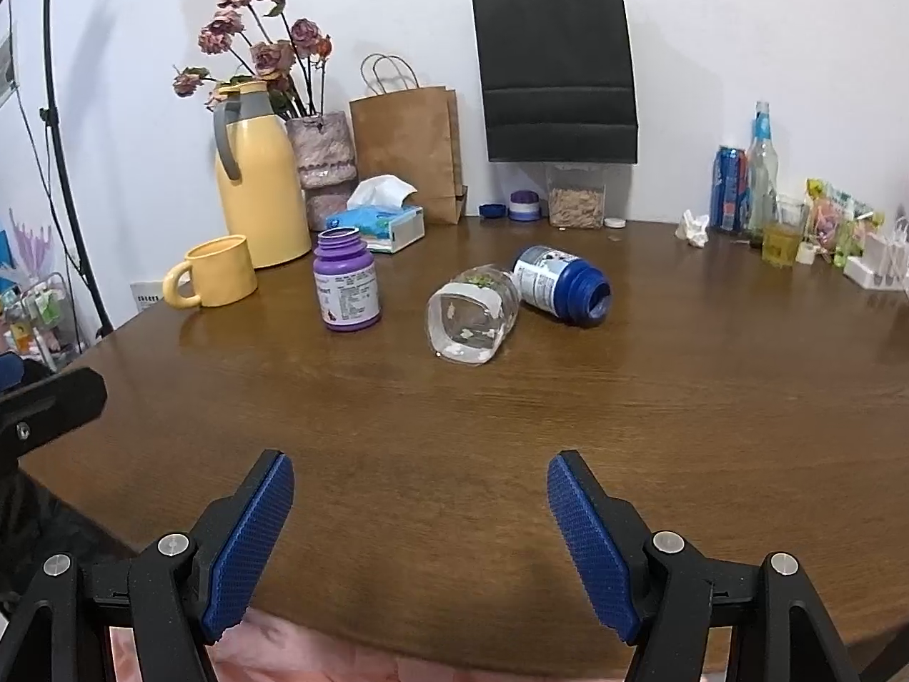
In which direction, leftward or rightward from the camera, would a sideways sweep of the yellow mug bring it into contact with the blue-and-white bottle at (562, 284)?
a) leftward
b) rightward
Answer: b
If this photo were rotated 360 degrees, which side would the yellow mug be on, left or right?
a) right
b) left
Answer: b
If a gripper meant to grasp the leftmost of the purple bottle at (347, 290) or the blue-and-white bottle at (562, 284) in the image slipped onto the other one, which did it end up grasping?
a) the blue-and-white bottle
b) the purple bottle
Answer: a
